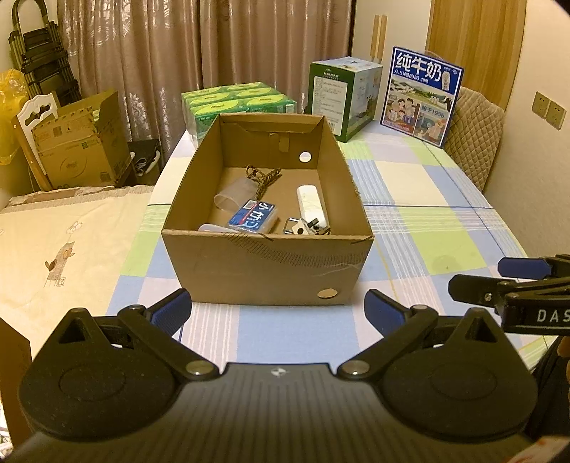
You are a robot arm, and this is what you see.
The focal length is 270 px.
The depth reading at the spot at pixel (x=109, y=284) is 636 millimetres.
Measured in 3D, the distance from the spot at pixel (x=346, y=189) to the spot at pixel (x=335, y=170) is 74 millimetres.
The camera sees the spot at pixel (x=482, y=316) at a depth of 71 millimetres.
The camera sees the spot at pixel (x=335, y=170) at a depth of 407 millimetres.
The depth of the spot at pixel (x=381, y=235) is 437 millimetres.
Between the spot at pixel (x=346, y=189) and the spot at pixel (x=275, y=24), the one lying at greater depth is the spot at pixel (x=275, y=24).
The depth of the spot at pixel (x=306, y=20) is 1157 millimetres.
